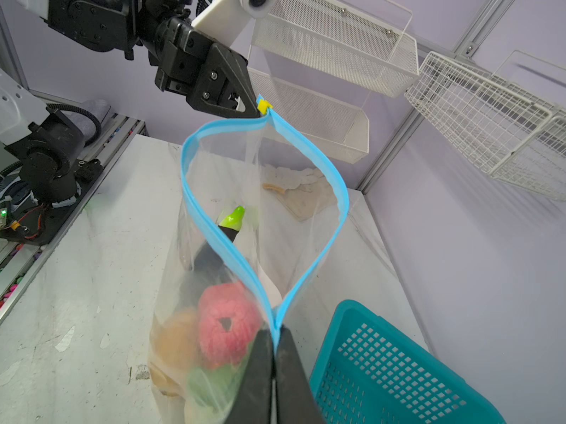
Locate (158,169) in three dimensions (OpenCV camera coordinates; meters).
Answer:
(-0.304, -0.097, 0.560)

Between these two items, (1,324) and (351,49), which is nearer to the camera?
(1,324)

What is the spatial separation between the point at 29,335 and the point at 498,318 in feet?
2.336

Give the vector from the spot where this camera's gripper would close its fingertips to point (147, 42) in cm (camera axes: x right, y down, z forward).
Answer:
(-16.1, -24.3, 18.3)

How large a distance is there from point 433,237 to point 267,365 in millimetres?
620

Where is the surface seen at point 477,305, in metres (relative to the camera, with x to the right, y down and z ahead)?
(0.360, 0.162, 0.469)

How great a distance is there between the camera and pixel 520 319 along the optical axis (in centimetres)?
40.8

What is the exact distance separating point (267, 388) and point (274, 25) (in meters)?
0.479

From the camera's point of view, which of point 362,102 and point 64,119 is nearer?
point 64,119

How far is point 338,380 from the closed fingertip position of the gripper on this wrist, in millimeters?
383

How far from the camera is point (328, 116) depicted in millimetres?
647

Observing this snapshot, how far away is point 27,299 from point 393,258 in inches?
29.66

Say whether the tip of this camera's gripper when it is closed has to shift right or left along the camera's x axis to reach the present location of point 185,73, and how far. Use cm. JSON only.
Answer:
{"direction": "left", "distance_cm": 9.6}

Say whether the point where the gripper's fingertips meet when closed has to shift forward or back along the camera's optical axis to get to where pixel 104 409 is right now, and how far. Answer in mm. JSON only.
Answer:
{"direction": "forward", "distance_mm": 187}

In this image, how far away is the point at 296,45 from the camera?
1.408 feet

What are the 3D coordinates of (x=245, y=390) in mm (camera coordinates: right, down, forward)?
(-10, 45, 65)

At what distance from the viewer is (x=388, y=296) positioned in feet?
1.840

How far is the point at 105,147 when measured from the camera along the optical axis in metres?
0.548

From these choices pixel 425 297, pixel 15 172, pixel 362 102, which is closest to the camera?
pixel 15 172

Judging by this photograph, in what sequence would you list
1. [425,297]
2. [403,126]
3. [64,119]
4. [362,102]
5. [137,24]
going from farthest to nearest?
[403,126]
[362,102]
[425,297]
[64,119]
[137,24]

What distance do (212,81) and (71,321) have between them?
359 millimetres

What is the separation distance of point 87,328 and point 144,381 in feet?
0.352

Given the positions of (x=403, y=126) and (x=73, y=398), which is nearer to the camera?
(x=73, y=398)

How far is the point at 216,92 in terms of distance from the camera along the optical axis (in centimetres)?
25.4

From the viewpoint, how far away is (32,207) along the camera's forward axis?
380mm

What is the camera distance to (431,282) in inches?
22.22

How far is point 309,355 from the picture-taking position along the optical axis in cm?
41.3
